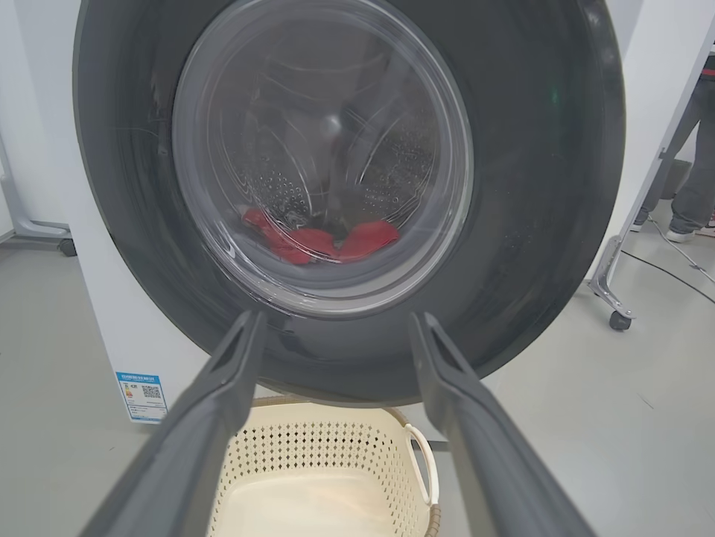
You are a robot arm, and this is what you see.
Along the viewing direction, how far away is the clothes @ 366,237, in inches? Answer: 18.5 in
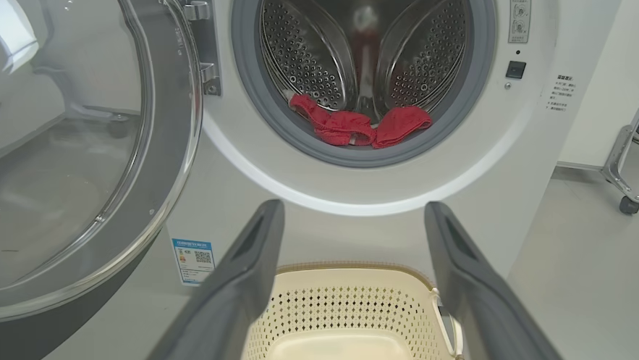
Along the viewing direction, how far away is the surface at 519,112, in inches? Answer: 17.3 in
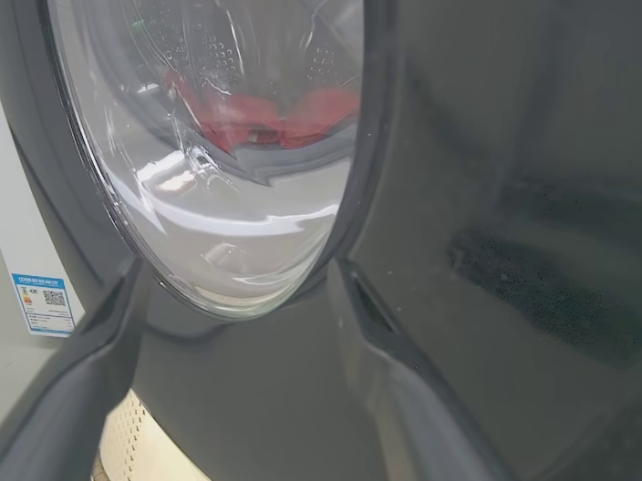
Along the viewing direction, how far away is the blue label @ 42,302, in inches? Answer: 20.0 in
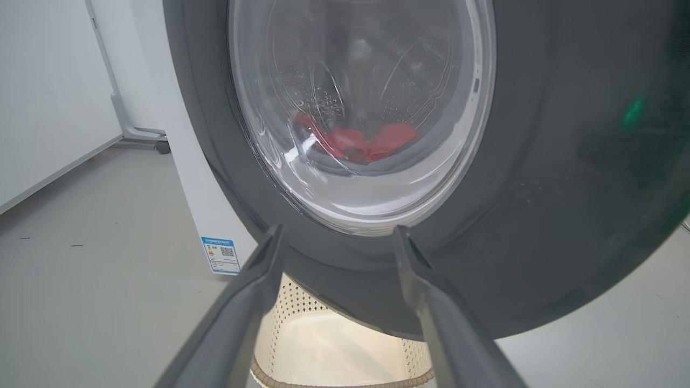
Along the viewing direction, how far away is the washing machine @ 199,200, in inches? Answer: 18.1 in
